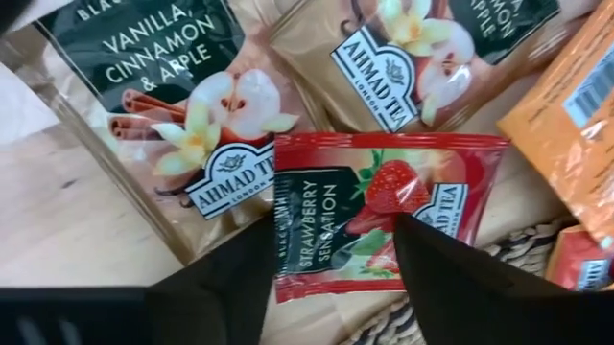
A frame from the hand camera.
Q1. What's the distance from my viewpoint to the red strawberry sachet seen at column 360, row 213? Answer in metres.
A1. about 0.102 m

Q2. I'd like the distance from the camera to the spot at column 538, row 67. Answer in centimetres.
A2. about 10.0 cm

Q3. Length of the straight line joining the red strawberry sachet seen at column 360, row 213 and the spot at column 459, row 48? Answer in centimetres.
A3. about 6.0 cm

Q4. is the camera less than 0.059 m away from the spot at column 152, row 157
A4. no

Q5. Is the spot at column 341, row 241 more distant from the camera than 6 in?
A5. no

